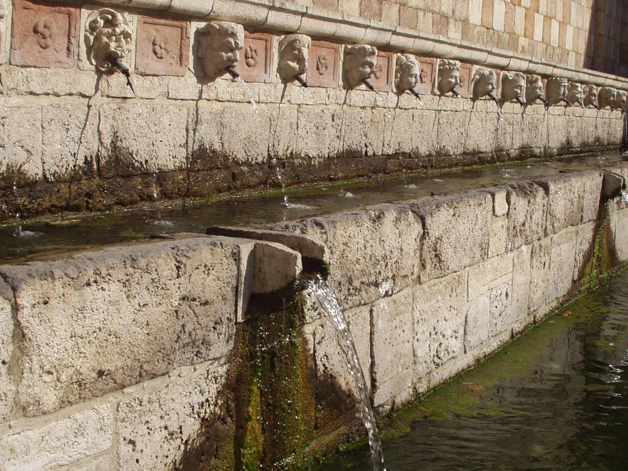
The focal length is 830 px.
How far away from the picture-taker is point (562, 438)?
3868 millimetres

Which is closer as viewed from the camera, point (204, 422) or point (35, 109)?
point (204, 422)

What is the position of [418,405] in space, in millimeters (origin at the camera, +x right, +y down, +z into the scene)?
(530, 865, 4189)

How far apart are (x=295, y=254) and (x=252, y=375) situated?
1.62ft

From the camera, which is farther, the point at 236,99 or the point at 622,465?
the point at 236,99

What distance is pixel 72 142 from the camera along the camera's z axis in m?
4.30

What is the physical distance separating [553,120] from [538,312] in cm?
616

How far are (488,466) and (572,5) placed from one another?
39.8 ft

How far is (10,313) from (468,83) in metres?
7.44

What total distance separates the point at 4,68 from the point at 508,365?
3.22 meters

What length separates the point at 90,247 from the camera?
2886 millimetres

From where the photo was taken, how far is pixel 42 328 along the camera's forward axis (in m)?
2.34

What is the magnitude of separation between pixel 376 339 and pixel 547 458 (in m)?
0.92

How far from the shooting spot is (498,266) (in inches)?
204

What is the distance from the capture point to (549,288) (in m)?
6.08

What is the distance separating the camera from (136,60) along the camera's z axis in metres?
4.69

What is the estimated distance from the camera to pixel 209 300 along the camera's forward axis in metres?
2.90

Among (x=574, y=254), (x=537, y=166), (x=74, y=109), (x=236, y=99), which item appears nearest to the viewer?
(x=74, y=109)

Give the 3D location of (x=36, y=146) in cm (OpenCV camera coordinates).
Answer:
(-138, -44, 413)

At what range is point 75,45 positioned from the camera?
4.29m

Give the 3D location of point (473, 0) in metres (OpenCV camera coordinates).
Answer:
(2.07, -3.06, 10.75)

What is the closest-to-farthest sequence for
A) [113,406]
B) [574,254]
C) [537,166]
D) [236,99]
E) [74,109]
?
[113,406]
[74,109]
[236,99]
[574,254]
[537,166]
